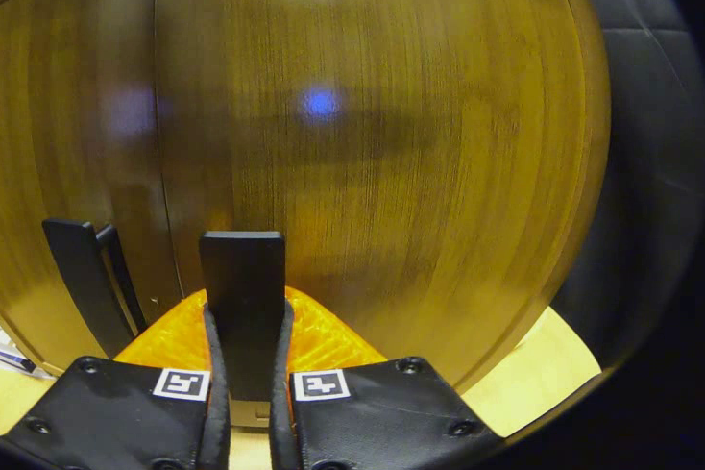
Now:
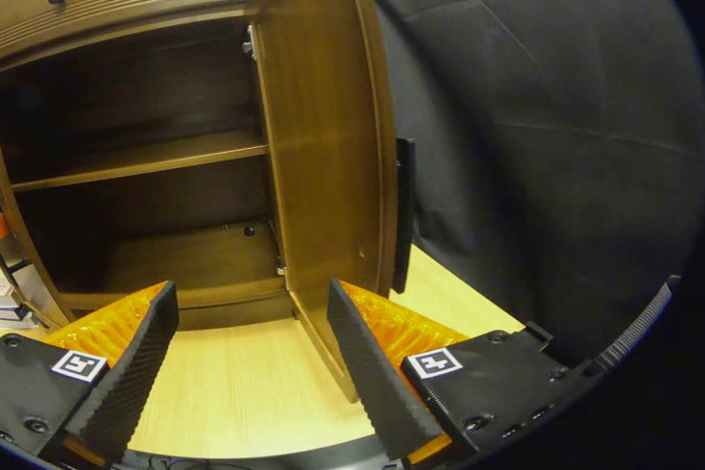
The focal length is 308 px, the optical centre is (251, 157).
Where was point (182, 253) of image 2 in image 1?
hidden
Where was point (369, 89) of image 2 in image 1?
moved
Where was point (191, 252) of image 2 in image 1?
hidden
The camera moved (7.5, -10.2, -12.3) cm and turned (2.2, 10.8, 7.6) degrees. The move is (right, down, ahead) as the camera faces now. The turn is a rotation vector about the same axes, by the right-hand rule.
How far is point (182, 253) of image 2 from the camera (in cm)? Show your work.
Same point in image 1: hidden, so can't triangulate
Depth by eye ≈ 70.2 cm
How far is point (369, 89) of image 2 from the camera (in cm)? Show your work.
Same point in image 1: it moved, so can't triangulate
Depth by eye ≈ 14.3 cm
